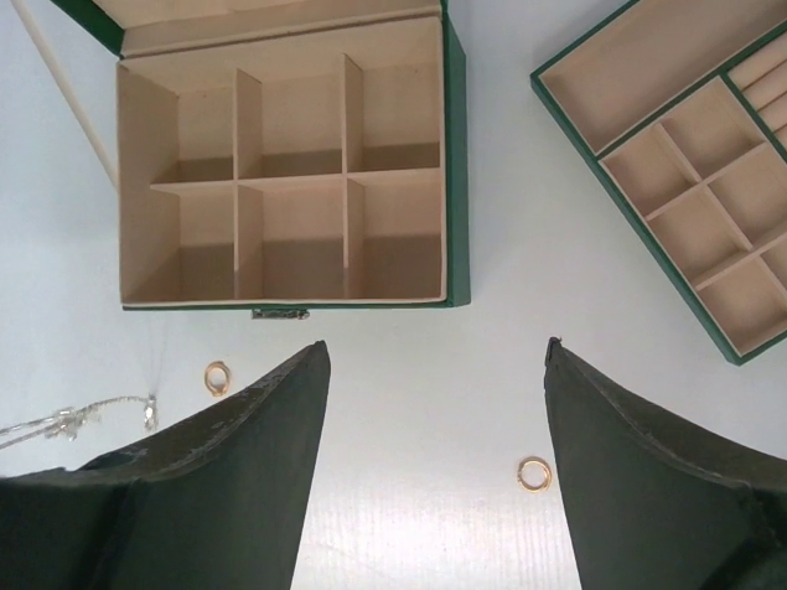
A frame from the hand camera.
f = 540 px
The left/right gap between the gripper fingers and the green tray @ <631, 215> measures 116 mm right.
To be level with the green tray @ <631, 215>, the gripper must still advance 156 mm.
